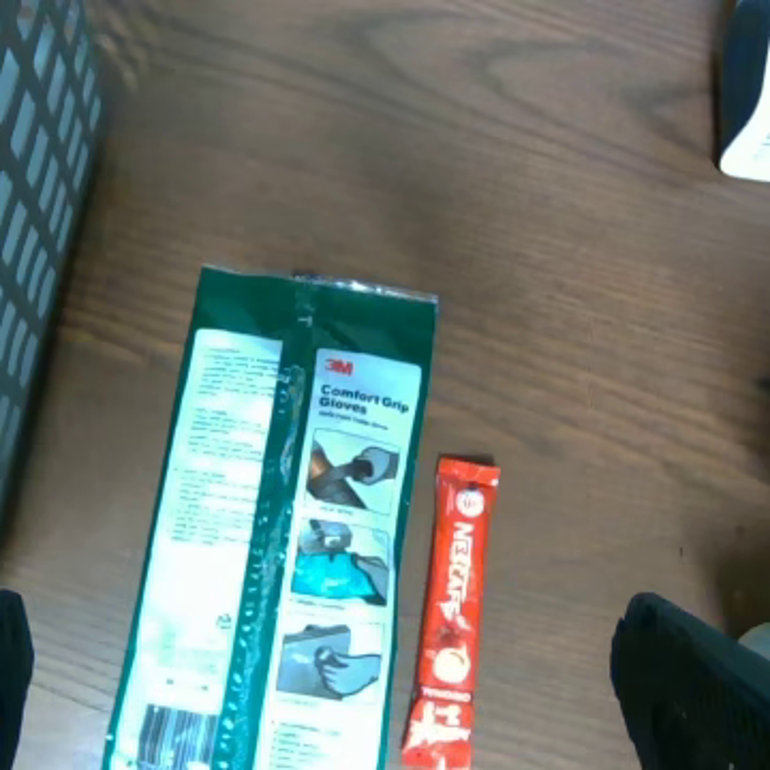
Operator: To increase the distance from the small orange-edged packet, which vertical direction in the image should the gripper take?
Robot: up
Operator: Is the gripper to the left or right of the long green glove package in the image?
Robot: right
Operator: Toward the long green glove package: must the small orange-edged packet shift left or right in the frame?
Robot: left
Operator: If the gripper has to get away from the long green glove package, which way should it move vertically in the image, down or up?
Robot: up
